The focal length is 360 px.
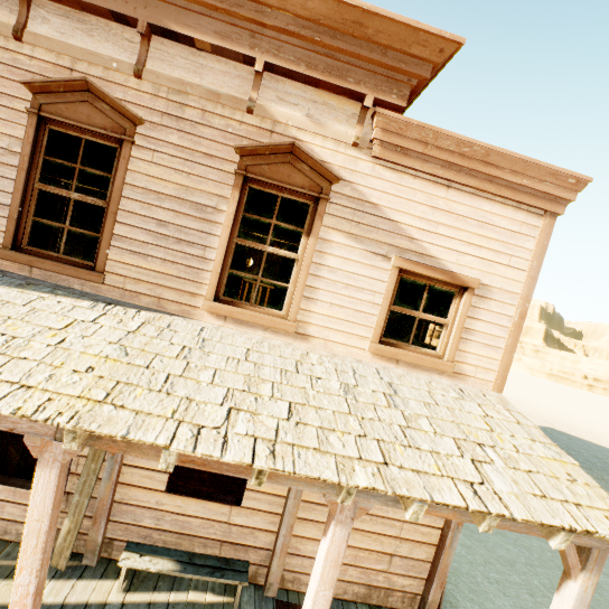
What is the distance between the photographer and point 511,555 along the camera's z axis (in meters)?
8.42

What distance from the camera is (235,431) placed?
283 centimetres

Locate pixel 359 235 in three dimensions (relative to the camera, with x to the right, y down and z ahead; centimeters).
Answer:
(73, -91, 490)

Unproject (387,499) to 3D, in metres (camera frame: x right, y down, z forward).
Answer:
(0.71, 1.68, 3.06)

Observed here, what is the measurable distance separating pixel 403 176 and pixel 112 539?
633cm

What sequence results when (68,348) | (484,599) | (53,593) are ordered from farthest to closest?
(484,599)
(53,593)
(68,348)

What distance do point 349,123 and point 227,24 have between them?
1835 millimetres

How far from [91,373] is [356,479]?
236 centimetres

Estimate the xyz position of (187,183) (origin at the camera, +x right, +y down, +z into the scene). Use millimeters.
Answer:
(-1504, -1537, 4546)

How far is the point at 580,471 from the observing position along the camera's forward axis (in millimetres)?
3844

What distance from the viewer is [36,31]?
13.8ft

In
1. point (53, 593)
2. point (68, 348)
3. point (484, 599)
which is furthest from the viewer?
point (484, 599)

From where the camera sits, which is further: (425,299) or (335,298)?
(425,299)

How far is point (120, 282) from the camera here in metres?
4.49

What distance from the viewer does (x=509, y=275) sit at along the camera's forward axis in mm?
5230

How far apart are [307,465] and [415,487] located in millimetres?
897

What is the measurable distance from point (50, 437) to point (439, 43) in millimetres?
5627

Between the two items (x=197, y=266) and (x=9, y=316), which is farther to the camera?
(x=197, y=266)

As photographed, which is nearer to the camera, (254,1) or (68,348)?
(68,348)

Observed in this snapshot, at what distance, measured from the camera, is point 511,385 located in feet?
165

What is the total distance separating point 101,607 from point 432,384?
4.93 meters

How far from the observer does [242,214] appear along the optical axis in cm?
474

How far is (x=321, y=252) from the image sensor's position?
4837 millimetres
